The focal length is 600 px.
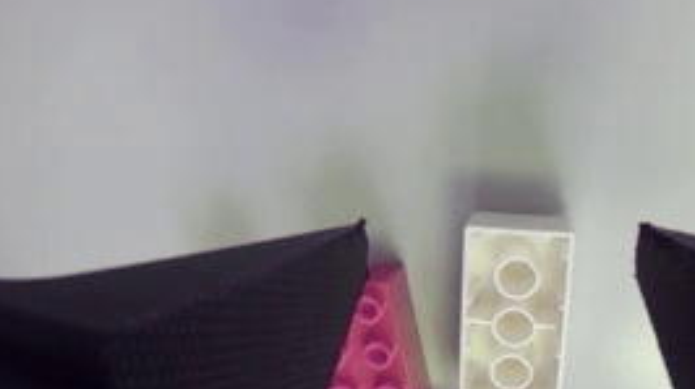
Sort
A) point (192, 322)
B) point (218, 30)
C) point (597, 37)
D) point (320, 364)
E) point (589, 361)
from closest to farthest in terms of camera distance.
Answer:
point (192, 322), point (320, 364), point (597, 37), point (589, 361), point (218, 30)

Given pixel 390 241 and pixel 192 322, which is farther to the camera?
pixel 390 241

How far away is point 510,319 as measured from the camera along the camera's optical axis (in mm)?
172

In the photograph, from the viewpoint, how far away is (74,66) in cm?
23.9

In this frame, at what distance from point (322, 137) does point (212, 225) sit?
0.059 m

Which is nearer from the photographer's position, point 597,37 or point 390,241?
point 597,37

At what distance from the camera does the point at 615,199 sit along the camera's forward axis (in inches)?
6.81

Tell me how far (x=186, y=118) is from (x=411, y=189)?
0.090m

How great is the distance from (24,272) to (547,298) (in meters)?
0.252

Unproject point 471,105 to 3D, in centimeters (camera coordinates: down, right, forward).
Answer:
(-2.8, 3.9, 18.3)

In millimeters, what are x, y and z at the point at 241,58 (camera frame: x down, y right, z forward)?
(-47, -39, 208)

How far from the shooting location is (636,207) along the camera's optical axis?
0.171 metres

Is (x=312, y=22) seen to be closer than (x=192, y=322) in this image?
No

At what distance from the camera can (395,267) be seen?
19.8 centimetres

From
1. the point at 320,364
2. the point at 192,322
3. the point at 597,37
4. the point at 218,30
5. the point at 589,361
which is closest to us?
the point at 192,322

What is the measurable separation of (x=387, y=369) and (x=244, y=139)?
93 millimetres

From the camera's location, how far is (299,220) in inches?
8.33

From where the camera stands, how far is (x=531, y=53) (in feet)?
0.568

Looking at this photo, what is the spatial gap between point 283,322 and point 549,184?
0.116 m

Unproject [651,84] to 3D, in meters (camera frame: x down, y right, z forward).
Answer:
(-0.032, 0.092, 0.162)

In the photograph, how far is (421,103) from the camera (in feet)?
0.618

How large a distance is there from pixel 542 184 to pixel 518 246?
0.086 ft

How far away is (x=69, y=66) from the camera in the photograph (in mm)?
240
